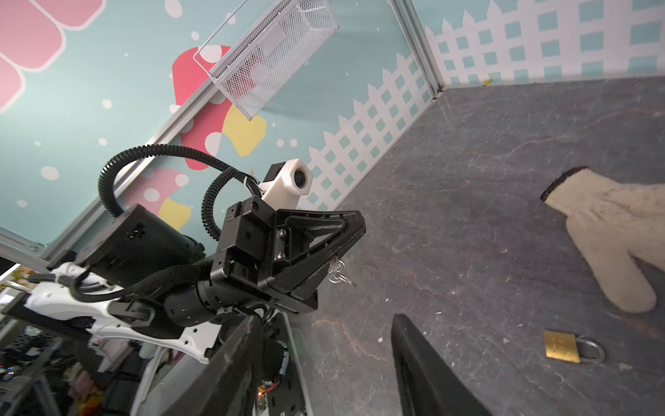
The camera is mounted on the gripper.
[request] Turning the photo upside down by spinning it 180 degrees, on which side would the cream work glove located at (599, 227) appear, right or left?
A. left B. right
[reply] A
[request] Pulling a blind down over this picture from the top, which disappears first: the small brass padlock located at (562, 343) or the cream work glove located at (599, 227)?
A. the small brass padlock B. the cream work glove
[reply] B
